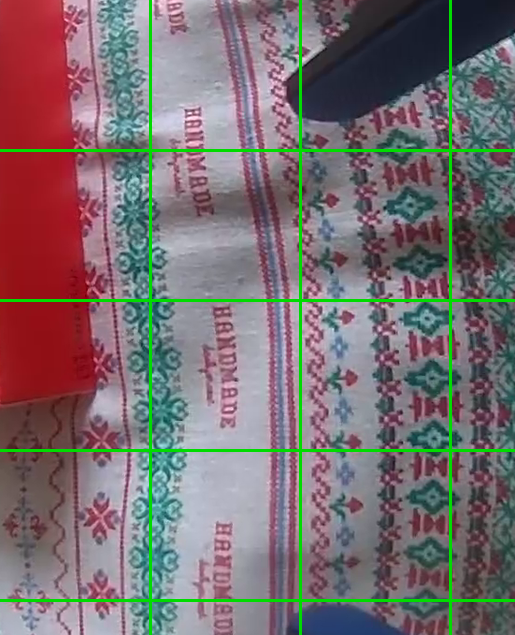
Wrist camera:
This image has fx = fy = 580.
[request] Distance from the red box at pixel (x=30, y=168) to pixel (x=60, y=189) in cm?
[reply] 1.8 centimetres
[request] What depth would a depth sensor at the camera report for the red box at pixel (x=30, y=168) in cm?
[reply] 17.8 centimetres
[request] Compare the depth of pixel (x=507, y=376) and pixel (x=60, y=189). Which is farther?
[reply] pixel (x=60, y=189)
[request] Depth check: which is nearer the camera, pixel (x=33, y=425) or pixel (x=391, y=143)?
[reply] pixel (x=391, y=143)
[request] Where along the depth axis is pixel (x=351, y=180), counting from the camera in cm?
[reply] 18.0 centimetres
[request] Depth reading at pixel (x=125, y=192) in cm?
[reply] 20.1 centimetres
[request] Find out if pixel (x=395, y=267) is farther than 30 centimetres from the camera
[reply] nope
